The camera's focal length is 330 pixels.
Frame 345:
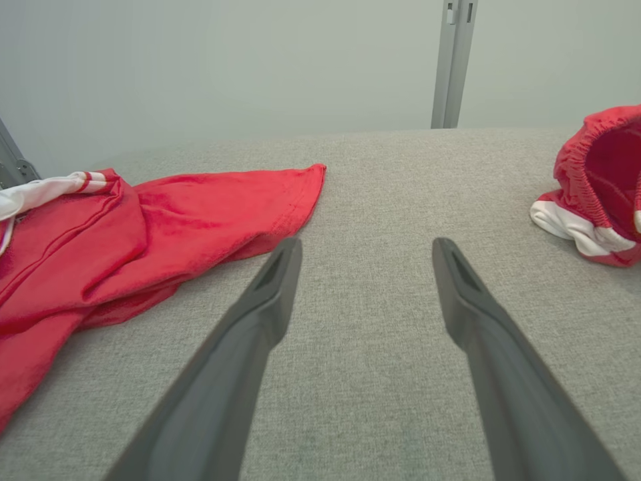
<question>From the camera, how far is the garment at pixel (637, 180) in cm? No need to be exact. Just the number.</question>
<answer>18</answer>
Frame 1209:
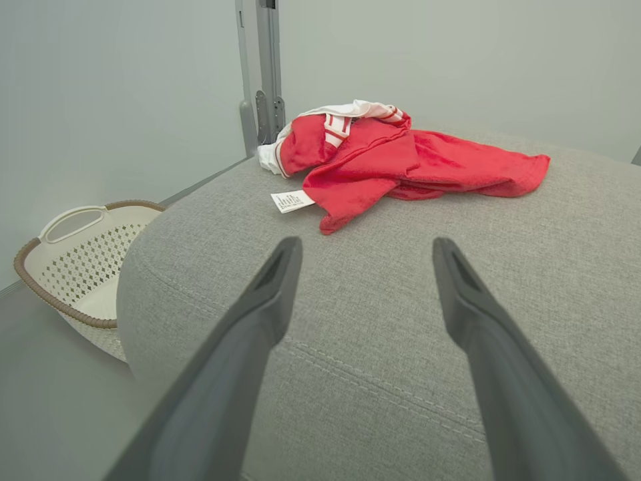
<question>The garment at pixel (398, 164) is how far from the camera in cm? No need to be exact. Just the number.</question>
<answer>29</answer>
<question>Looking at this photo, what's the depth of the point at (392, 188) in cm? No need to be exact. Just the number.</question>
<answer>28</answer>
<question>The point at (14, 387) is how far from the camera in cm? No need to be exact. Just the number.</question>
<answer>42</answer>
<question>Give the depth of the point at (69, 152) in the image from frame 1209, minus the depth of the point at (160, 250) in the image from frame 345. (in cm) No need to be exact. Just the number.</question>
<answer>32</answer>
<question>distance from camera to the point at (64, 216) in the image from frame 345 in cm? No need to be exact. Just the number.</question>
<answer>24</answer>
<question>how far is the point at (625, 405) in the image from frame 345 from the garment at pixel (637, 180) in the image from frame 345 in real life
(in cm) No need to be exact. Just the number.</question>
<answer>14</answer>
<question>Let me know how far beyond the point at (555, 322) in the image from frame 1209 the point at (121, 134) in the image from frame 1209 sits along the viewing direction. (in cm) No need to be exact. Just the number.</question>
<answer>43</answer>
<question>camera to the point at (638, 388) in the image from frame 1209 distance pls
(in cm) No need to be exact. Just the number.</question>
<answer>17</answer>
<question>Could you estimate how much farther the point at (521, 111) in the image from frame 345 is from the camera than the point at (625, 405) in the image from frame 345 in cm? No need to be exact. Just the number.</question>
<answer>56</answer>
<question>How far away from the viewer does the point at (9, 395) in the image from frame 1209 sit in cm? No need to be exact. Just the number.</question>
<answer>41</answer>
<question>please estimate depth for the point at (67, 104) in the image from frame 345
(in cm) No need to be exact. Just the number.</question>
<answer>66</answer>
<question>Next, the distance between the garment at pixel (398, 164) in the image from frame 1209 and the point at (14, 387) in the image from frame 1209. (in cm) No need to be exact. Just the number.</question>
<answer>52</answer>
